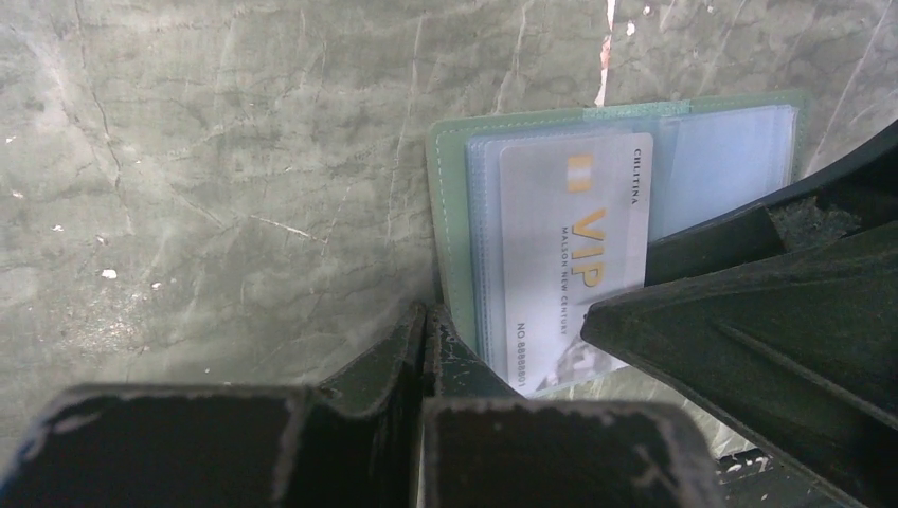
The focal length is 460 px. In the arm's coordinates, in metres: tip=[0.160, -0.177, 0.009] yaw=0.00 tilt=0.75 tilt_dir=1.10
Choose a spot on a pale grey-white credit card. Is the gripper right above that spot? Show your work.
Pale grey-white credit card: at (575, 180)
Spot straight below the gripper: (424, 306)
Offset right in the picture ≈ 0.042 m
Offset up in the picture ≈ 0.042 m
Picture right, in the arm's axes = (cos(yaw), sin(yaw)) = (cos(0.00), sin(0.00)) = (1.000, 0.000)
Picture up, in the arm's axes = (-sin(yaw), cos(yaw)) = (0.000, 1.000)
Move = offset right × picture right + offset up × picture up = 0.042 × (1.000, 0.000) + 0.042 × (0.000, 1.000) = (0.042, 0.042) m
Target = tip + move = (0.160, -0.177) + (0.042, 0.042) = (0.202, -0.135) m
Distance to move = √(0.042² + 0.042²) = 0.059 m
Lined up (within 0.02 m)? 0.059 ≥ 0.02, so no
